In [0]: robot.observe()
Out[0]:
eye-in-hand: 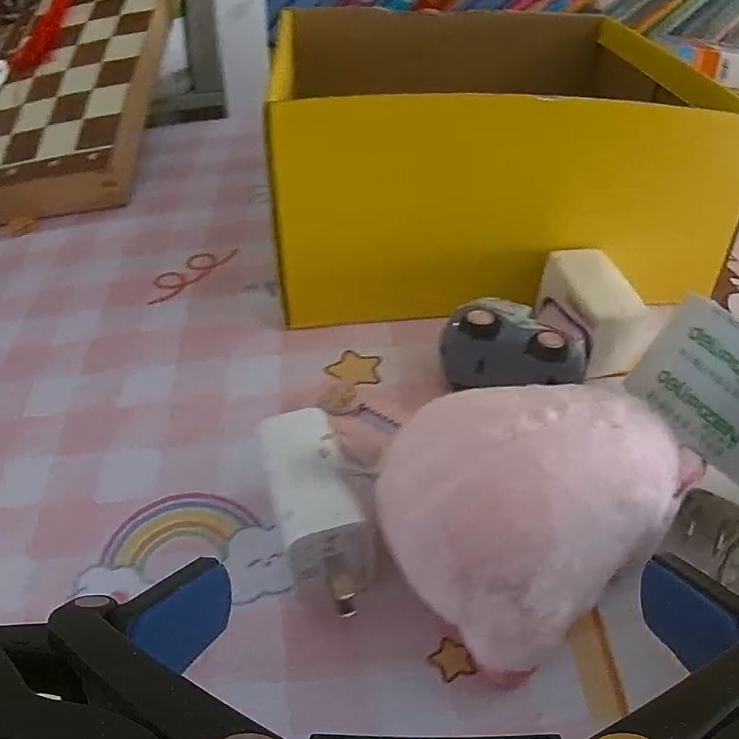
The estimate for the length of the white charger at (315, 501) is 0.070 m.
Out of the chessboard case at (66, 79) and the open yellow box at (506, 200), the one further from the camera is the chessboard case.
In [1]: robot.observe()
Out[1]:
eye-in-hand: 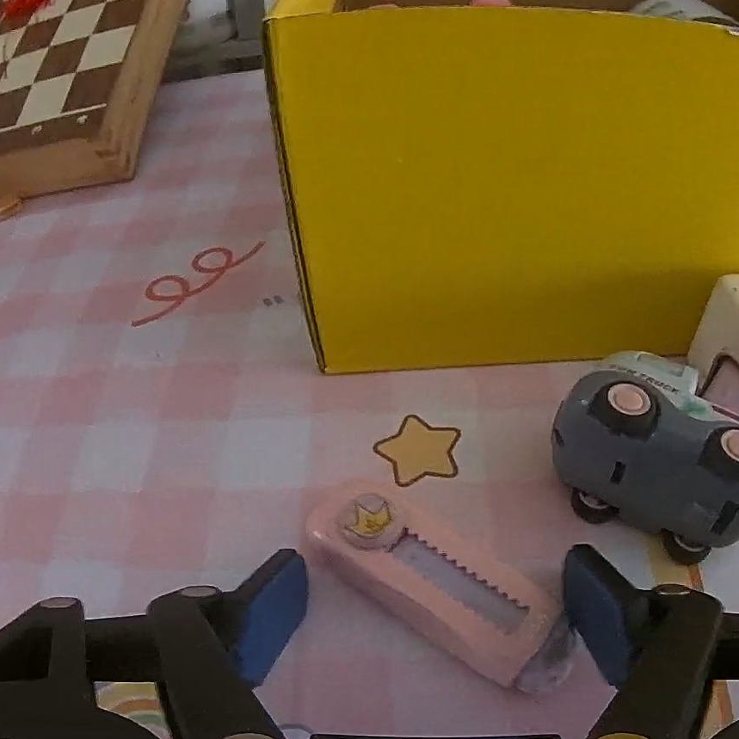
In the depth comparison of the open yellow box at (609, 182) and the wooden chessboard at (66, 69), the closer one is the open yellow box.
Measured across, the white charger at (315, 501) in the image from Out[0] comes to 0.026 m.
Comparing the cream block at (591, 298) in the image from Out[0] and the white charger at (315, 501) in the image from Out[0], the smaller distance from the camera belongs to the white charger.
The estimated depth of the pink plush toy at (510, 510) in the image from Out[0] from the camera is 0.165 m.
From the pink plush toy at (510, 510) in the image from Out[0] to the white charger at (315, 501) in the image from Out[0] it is 0.062 m.
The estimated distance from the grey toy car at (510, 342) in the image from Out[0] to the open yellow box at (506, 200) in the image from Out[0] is 0.071 m.
